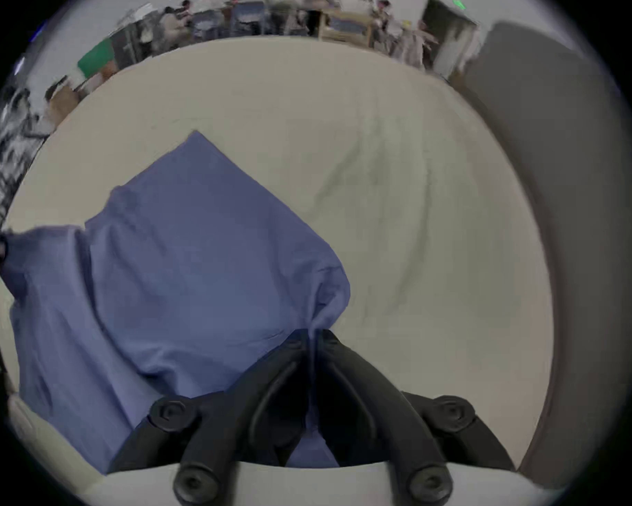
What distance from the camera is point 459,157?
248 mm

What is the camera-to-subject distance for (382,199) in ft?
0.573

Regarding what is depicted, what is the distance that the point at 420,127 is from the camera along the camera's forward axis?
0.252m

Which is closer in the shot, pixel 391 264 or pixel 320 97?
pixel 391 264

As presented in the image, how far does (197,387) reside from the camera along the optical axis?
5.42 inches

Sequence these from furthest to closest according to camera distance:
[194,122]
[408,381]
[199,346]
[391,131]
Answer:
[391,131] → [194,122] → [199,346] → [408,381]

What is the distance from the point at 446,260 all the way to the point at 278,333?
176mm

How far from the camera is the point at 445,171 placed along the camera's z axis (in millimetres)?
219

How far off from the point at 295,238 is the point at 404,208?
111mm

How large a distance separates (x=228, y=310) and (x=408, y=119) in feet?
1.220

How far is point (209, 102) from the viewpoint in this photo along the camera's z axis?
19.4 cm

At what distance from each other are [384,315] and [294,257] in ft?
0.313

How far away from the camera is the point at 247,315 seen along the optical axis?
0.165 meters

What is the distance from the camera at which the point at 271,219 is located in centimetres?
19.4

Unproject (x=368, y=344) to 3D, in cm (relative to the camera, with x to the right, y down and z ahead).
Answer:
(3.8, 6.6, 12.8)

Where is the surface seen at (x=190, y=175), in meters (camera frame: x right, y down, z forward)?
(-0.150, -0.093, 0.192)

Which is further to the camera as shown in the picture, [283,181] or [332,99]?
[332,99]

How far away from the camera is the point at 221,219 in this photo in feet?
0.604

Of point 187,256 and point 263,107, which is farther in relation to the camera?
point 263,107

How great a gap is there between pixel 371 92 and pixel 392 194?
0.832 feet

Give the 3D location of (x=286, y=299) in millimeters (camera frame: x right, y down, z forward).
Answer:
(-27, 43, 175)

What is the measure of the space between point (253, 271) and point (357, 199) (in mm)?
115

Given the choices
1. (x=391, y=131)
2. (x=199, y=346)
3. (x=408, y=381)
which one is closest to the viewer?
(x=408, y=381)
